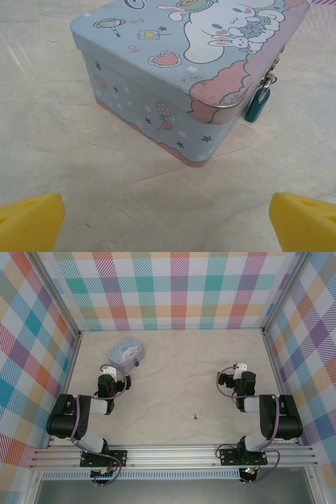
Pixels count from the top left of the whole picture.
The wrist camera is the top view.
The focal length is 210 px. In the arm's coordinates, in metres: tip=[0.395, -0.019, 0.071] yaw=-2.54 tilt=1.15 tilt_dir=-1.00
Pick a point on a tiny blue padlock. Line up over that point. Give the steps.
Tiny blue padlock: pixel (258, 105)
Going straight down, the gripper lands at: (161, 232)
Error right in the picture ≈ 0.082 m
Error up in the picture ≈ 0.095 m
Picture right, in the arm's axes = (cos(yaw), sin(yaw)) = (cos(-2.54), sin(-2.54)) = (-0.824, -0.566)
Picture up, in the arm's axes = (-sin(yaw), cos(yaw)) = (0.566, -0.824)
Move = error right * picture right + error up * picture up = 0.082 * (-0.824, -0.566) + 0.095 * (0.566, -0.824) = (-0.014, -0.125) m
Target = tip + move = (0.395, -0.019) + (-0.014, -0.125) = (0.381, -0.144) m
Distance to move = sqrt((-0.014)^2 + (-0.125)^2) = 0.126 m
Lined up before moving (within 0.02 m)? 0.126 >= 0.02, so no
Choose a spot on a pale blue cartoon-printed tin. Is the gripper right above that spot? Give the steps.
Pale blue cartoon-printed tin: pixel (178, 68)
Going straight down, the gripper lands at: (161, 232)
Error right in the picture ≈ 0.006 m
Error up in the picture ≈ 0.070 m
Picture right, in the arm's axes = (cos(yaw), sin(yaw)) = (cos(-2.54), sin(-2.54)) = (-0.824, -0.566)
Picture up, in the arm's axes = (-sin(yaw), cos(yaw)) = (0.566, -0.824)
Move = error right * picture right + error up * picture up = 0.006 * (-0.824, -0.566) + 0.070 * (0.566, -0.824) = (0.035, -0.061) m
Target = tip + move = (0.395, -0.019) + (0.035, -0.061) = (0.430, -0.080) m
Distance to move = sqrt(0.035^2 + (-0.061)^2) = 0.070 m
Lined up (within 0.02 m)? 0.070 >= 0.02, so no
